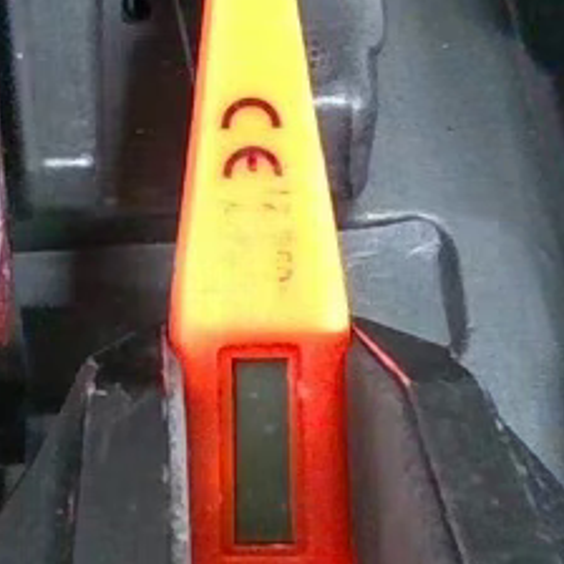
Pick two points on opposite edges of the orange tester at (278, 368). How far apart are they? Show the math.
True span ~ 1.4 cm
Opposite edges: (183, 372), (344, 366)
Span in the image = sqrt((344 - 183)**2 + (372 - 366)**2) = 161 px
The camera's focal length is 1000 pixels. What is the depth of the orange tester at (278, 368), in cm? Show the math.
Depth = focal length * true span / span in the image = 1000 * 1.4 / 161 = 8.7 cm
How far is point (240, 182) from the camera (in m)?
0.09
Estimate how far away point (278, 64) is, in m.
0.09
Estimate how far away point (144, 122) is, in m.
0.11
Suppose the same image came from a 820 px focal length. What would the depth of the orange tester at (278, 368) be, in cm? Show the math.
Depth = focal length * true span / span in the image = 820 * 1.4 / 161 = 7.1 cm
